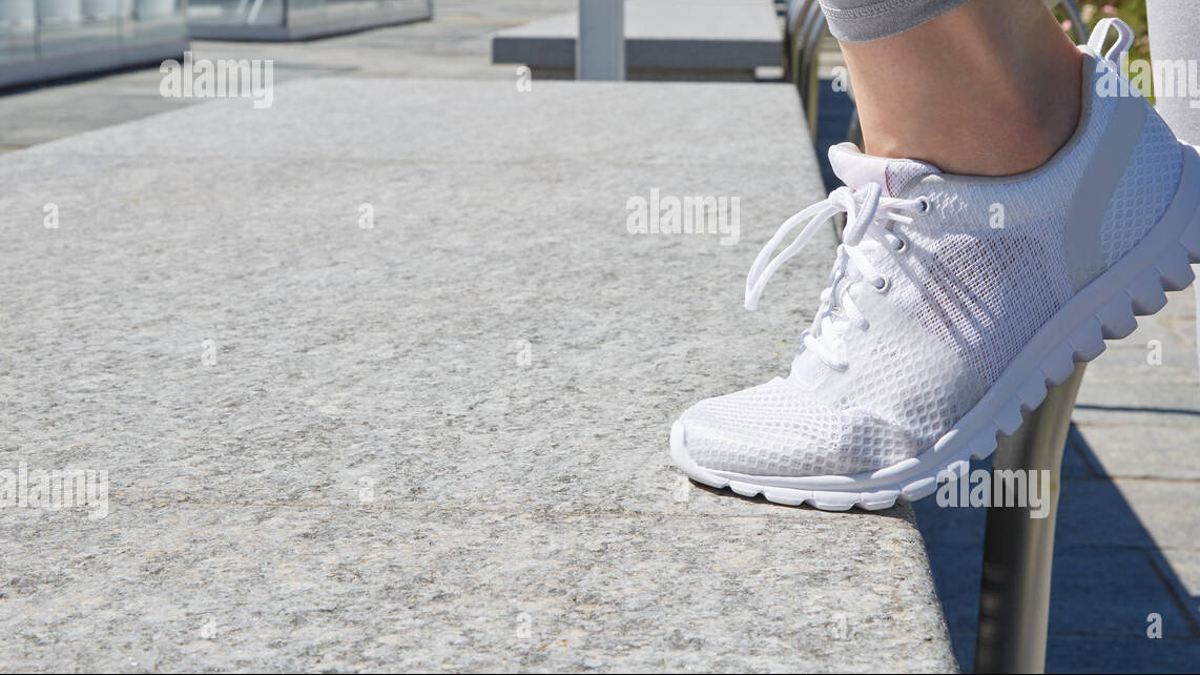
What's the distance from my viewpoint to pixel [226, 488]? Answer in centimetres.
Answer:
96.6 cm
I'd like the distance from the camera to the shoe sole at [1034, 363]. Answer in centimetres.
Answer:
96.2 cm
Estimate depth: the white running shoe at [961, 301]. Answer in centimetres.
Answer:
95.0 cm
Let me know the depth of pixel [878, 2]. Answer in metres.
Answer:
0.898 m
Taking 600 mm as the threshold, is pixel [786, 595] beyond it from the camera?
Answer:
yep
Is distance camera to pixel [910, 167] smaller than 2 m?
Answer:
yep
